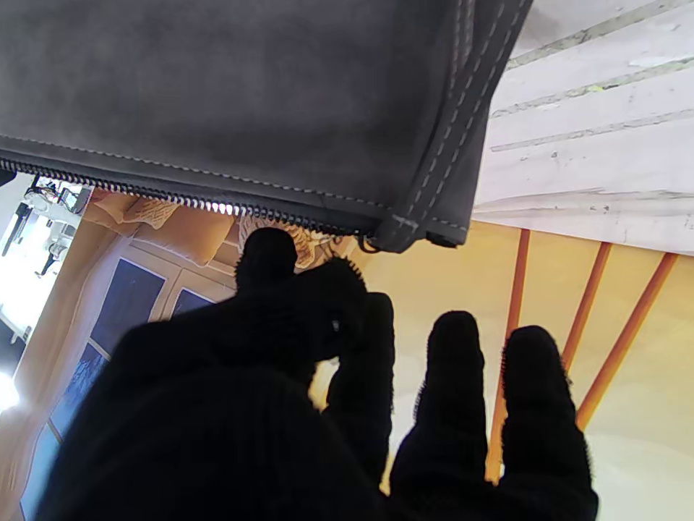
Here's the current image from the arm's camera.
How far from the camera would you say the spot at pixel x=81, y=298 is?
approx. 1.034m
The spot at pixel x=559, y=236 and the spot at pixel x=641, y=93: which is further from the camera?
the spot at pixel x=559, y=236
Based on this photo, what's the distance between the spot at pixel x=692, y=162 and the spot at pixel x=81, y=298?
approx. 1.241m
